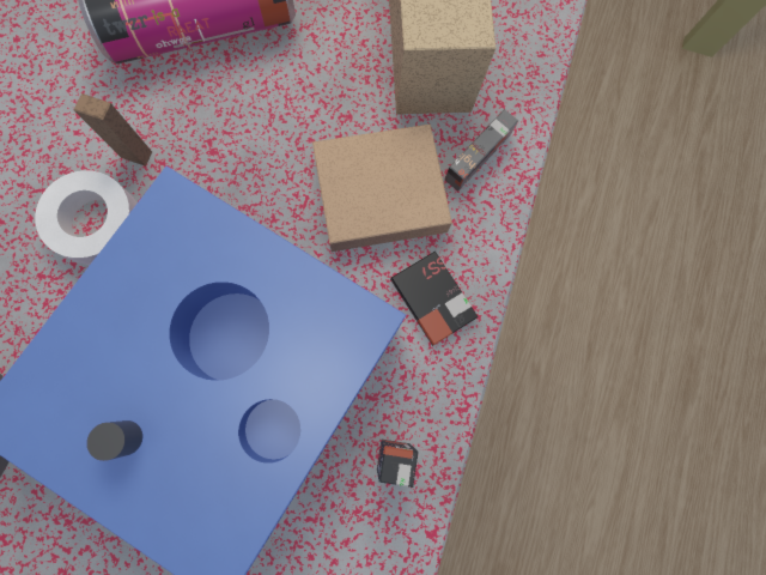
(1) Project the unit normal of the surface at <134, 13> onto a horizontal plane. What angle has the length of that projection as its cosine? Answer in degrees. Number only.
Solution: 51
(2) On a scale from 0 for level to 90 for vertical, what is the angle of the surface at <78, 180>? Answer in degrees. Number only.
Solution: 0
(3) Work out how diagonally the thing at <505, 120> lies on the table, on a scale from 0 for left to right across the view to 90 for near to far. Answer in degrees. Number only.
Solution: 48
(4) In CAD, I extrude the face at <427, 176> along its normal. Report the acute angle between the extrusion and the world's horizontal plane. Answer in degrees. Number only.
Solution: 90
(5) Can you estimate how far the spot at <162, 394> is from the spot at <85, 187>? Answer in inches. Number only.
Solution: 6
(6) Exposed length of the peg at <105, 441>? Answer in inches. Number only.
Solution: 1
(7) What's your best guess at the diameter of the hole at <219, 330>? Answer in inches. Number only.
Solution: 2
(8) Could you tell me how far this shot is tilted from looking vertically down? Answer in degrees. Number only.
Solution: 12
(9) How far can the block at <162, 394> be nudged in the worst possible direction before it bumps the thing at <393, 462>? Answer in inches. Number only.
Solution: 1
